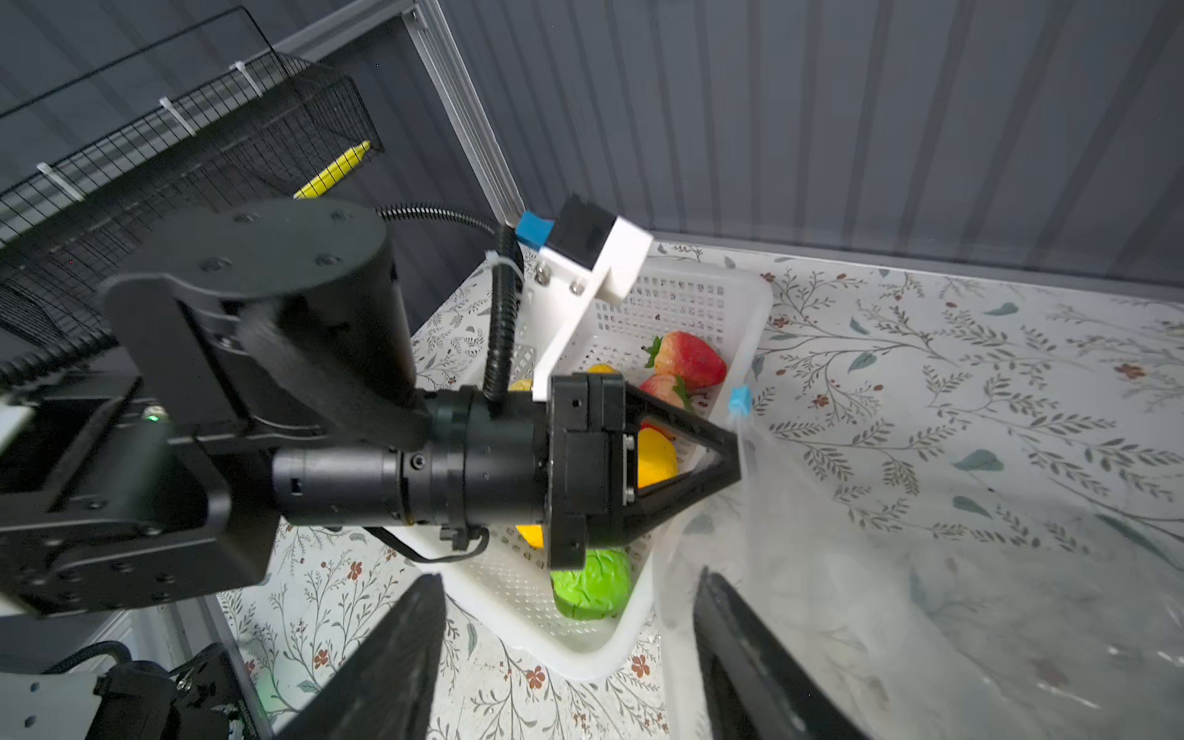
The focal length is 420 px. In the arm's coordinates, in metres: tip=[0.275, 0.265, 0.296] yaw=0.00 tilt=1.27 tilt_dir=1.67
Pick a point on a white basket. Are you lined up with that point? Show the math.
White basket: pixel (762, 301)
Going straight down, the gripper lands at: (697, 733)
Gap right in the picture ≈ 0.129 m
Gap up in the picture ≈ 0.265 m
Picture right, in the arm's axes = (cos(yaw), sin(yaw)) = (cos(0.00), sin(0.00)) = (1.000, 0.000)
Picture up, in the arm's axes = (-sin(yaw), cos(yaw)) = (0.000, 1.000)
Move = gap right × picture right + gap up × picture up = 0.129 × (1.000, 0.000) + 0.265 × (0.000, 1.000) = (0.129, 0.265) m
Goal = tip + move = (0.275, 0.265) + (0.129, 0.265) = (0.404, 0.530) m
Distance to move = √(0.129² + 0.265²) = 0.295 m
Lined up (within 0.02 m)? 0.295 ≥ 0.02, so no
